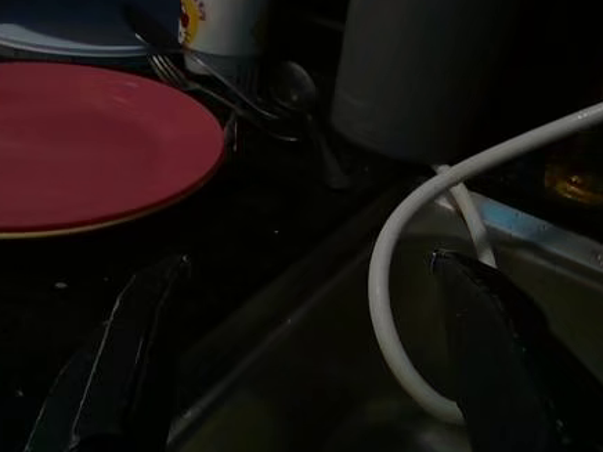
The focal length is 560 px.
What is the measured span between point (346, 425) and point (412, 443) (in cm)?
5.9

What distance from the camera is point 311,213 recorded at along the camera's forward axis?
1.075ft

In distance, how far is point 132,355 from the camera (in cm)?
7.7

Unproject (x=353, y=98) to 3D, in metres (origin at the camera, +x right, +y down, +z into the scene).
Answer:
(0.037, -0.092, 0.400)

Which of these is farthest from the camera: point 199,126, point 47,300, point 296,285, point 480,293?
point 199,126

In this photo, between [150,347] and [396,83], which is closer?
[150,347]

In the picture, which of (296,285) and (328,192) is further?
(328,192)

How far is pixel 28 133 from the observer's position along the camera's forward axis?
12.77 inches

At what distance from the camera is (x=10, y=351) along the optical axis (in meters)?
0.200

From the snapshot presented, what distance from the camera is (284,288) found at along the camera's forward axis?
0.281 meters

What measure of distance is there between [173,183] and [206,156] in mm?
32

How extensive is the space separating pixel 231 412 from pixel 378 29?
0.842 ft

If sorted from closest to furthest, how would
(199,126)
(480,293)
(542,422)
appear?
(542,422) → (480,293) → (199,126)

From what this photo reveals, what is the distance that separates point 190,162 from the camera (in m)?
0.306

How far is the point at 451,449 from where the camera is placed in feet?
1.453

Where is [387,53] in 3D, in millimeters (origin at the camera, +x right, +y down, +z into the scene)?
(57, -116, 369)

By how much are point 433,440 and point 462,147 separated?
0.738ft

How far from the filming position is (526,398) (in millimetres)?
77

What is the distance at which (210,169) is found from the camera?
11.42 inches

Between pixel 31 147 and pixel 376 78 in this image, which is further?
pixel 376 78

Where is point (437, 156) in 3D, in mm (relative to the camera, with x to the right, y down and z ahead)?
(96, -50, 401)

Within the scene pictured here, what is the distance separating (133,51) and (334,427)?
341mm

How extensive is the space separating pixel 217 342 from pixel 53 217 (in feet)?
0.292
